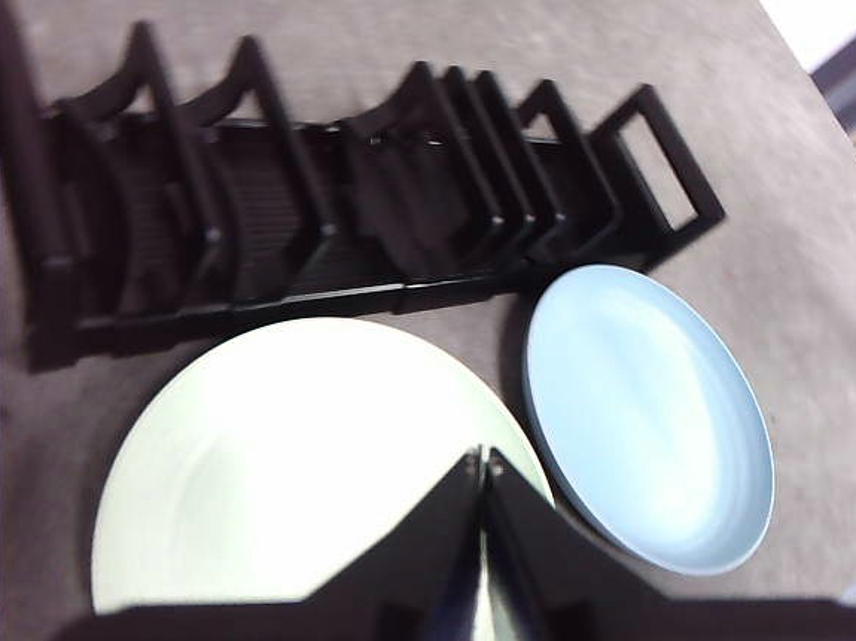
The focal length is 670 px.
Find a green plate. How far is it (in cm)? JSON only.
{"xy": [295, 452], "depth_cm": 30.3}
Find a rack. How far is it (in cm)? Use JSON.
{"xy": [340, 200], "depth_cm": 38.0}
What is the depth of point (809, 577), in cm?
45.2
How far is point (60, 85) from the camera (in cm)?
32.7
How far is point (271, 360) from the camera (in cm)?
30.0
